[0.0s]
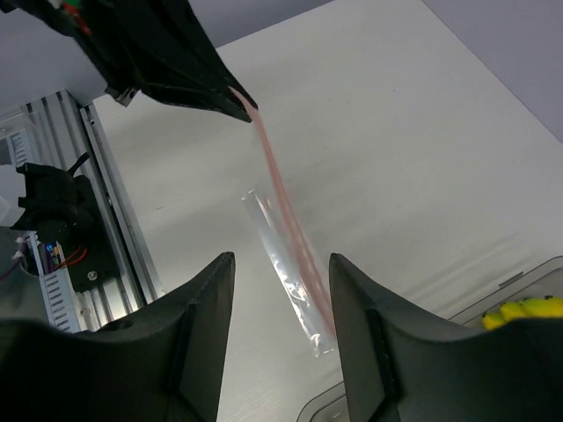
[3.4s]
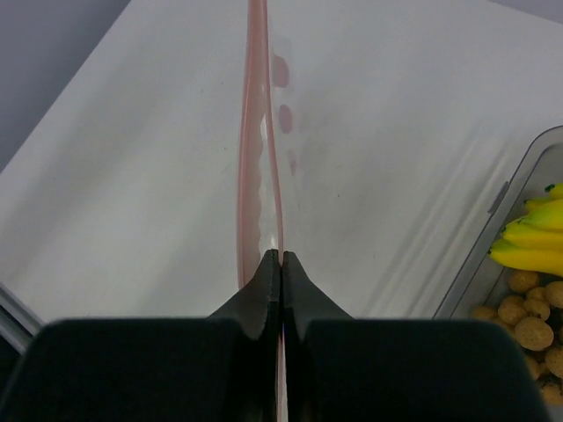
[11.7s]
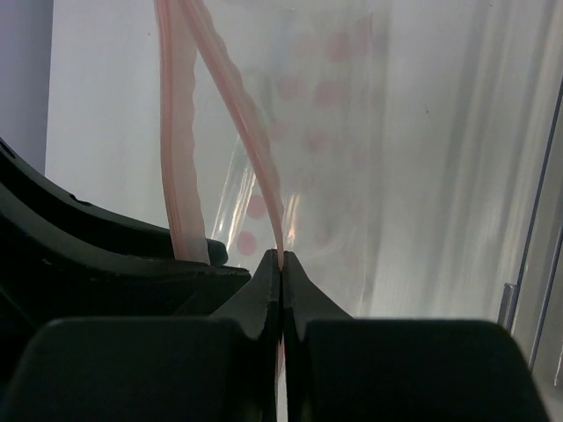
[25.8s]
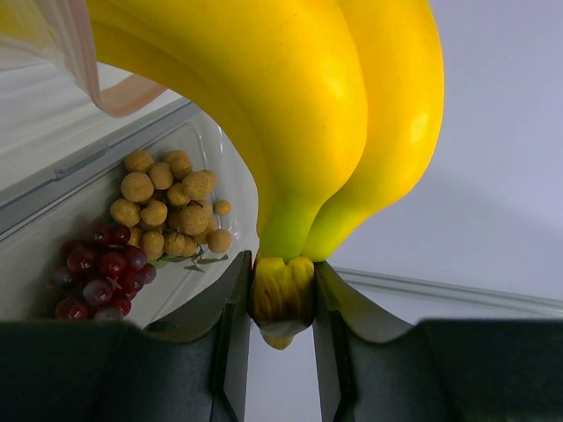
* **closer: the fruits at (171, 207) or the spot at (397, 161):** spot at (397, 161)
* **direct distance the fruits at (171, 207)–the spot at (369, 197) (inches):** 10.5
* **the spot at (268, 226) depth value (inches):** 4.7
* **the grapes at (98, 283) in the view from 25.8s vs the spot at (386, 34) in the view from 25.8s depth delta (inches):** 6.7
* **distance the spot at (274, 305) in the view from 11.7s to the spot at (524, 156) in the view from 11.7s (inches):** 9.1
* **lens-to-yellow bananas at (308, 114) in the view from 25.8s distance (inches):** 3.4
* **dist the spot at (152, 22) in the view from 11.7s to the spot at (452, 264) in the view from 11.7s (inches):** 16.7
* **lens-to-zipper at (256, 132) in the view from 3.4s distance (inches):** 19.2
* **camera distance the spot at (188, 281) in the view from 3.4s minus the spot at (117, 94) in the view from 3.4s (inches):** -3.8
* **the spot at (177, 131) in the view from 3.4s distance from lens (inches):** 20.1
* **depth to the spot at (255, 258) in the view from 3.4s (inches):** 17.5
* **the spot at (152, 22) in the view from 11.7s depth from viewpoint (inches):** 16.2
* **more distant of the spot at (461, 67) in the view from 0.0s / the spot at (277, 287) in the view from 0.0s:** spot at (461, 67) in the view from 0.0s
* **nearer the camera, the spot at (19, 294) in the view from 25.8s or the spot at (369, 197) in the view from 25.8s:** spot at (369, 197) in the view from 25.8s
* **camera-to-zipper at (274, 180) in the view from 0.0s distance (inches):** 22.8
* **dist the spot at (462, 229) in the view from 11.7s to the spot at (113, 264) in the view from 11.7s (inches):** 9.3
